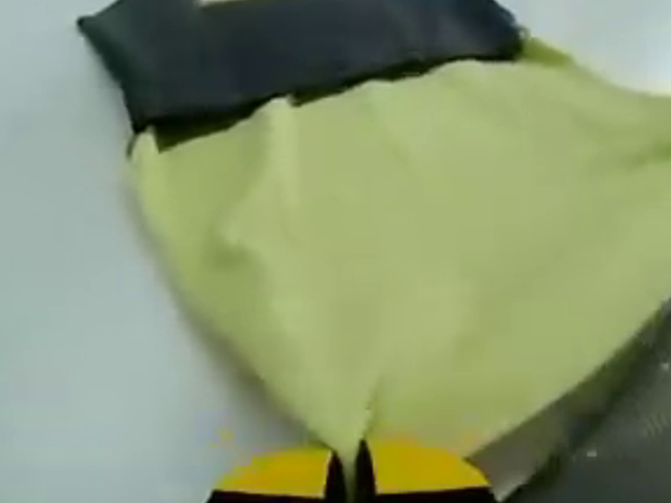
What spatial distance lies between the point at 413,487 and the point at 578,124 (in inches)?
11.89

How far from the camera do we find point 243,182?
0.249m

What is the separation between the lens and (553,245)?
0.245 metres

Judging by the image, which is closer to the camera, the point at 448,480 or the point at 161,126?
the point at 448,480

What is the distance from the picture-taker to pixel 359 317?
0.207m

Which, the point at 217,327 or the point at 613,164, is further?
the point at 613,164

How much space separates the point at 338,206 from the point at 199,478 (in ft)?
0.485

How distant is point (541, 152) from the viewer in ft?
0.971

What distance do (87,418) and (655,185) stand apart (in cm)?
33.7

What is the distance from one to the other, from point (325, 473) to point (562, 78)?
0.356m

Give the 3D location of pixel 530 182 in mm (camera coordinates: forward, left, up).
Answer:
(277, -116, 40)

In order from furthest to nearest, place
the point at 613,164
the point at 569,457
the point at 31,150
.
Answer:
the point at 613,164 → the point at 31,150 → the point at 569,457

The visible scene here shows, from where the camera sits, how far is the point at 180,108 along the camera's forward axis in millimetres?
258

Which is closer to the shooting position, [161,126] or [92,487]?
[92,487]

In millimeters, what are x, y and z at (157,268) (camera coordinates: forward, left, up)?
(223, 84, -9)

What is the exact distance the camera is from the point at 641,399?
22.1 cm

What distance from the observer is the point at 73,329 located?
20.1cm

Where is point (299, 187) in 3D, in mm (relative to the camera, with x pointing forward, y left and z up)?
(256, 19, 33)

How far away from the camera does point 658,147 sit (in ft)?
0.905

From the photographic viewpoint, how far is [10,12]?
1.030 ft

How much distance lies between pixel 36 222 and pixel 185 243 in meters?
0.085

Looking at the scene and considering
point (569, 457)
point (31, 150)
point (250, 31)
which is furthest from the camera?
point (250, 31)

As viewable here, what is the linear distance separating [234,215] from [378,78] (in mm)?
154
